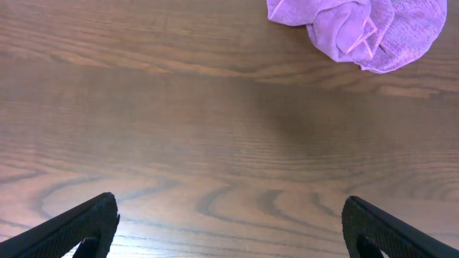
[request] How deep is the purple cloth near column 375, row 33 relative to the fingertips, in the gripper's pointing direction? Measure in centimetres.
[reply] Approximately 36 cm
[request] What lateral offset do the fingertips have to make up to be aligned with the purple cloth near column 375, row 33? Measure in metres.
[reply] Right 0.25 m
